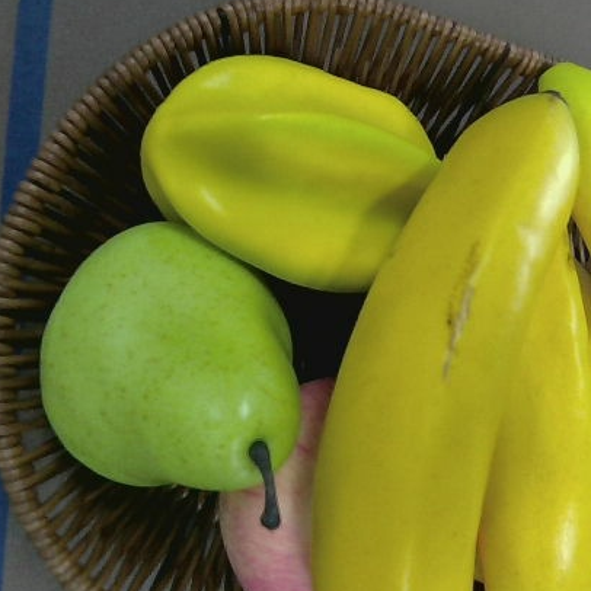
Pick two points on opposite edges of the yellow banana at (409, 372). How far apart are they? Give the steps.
Real size ≈ 4.1 cm
Opposite edges: (343, 358), (505, 394)
Size in pixels = √((505 − 343)² + (394 − 358)²) = 166 px
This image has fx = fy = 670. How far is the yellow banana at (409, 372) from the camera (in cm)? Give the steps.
Distance from the camera = focal length × real size ÷ size in pixels = 670 × 4.1 ÷ 166 = 16.5 cm
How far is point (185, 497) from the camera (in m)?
0.245
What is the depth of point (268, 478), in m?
0.158
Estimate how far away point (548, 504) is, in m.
0.186
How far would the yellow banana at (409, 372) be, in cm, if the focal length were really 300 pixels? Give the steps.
Distance from the camera = focal length × real size ÷ size in pixels = 300 × 4.1 ÷ 166 = 7.4 cm
